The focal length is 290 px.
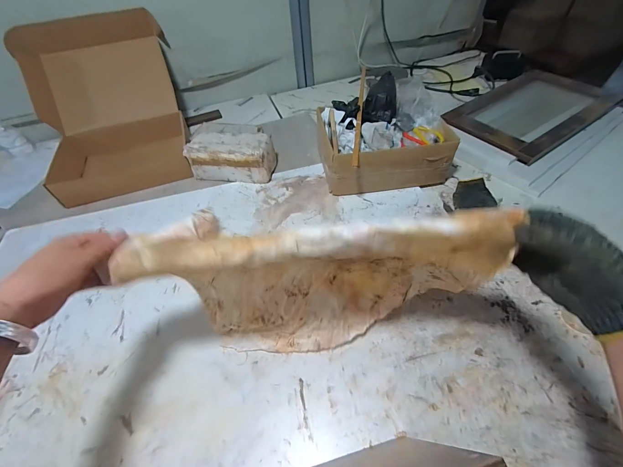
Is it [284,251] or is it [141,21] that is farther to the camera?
[141,21]

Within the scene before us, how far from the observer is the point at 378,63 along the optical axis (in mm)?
1282

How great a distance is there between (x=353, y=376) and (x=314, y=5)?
120.2 centimetres

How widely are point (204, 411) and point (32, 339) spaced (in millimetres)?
294

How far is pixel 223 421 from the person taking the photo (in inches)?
17.80

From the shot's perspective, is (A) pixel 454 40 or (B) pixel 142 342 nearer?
(B) pixel 142 342

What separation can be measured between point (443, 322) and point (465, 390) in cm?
11.1

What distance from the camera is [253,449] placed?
1.395 ft

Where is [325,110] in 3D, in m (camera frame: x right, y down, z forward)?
(0.040, -0.350, 0.825)

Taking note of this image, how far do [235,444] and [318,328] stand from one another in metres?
0.207

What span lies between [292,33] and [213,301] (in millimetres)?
1067

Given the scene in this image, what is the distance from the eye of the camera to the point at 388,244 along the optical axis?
0.327 m

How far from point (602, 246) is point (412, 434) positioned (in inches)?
13.53

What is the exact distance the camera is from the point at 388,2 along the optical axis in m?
1.194

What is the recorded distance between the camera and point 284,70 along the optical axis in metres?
1.187

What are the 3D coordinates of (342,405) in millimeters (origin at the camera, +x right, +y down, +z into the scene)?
(48, 270, 455)

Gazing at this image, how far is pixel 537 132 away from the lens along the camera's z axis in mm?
854

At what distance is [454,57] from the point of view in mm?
1340

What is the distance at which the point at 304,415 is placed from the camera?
1.472ft

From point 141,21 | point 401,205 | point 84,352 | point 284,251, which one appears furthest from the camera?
point 141,21

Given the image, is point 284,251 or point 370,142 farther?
point 370,142

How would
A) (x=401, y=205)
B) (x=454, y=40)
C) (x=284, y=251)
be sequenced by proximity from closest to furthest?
1. (x=284, y=251)
2. (x=401, y=205)
3. (x=454, y=40)

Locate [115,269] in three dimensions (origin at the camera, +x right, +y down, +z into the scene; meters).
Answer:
(-0.223, 0.041, 0.330)
